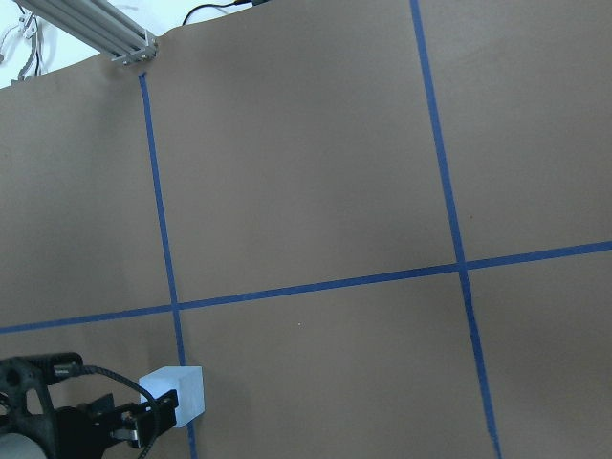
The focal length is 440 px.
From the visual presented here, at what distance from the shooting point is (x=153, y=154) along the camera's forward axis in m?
0.66

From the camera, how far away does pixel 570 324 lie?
498 mm

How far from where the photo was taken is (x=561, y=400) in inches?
19.55

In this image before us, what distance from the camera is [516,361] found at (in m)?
0.51

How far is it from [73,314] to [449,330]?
55.5 cm

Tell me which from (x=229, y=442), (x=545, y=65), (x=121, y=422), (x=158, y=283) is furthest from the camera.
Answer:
(x=158, y=283)

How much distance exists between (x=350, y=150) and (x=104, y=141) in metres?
0.38

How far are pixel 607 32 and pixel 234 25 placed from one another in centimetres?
46.9

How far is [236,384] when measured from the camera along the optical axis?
1.984ft

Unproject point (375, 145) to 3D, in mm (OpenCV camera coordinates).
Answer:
(89, -105, 567)

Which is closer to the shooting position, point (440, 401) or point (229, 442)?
point (440, 401)

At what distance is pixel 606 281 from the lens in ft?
1.61

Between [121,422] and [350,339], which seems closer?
[121,422]

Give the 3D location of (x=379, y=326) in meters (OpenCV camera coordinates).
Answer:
(0.092, 0.124, 0.556)

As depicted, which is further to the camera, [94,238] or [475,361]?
[94,238]

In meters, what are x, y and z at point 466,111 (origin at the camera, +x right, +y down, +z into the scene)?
(0.195, -0.142, 0.539)

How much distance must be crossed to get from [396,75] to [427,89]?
0.04 m

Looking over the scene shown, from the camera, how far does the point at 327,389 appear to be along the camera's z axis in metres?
0.57

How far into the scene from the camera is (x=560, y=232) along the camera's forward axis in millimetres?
505

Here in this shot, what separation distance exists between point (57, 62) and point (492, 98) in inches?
30.90

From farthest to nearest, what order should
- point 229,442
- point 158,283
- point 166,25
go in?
1. point 166,25
2. point 158,283
3. point 229,442

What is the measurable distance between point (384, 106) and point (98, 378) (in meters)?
0.57

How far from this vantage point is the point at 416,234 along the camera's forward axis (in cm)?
54.8
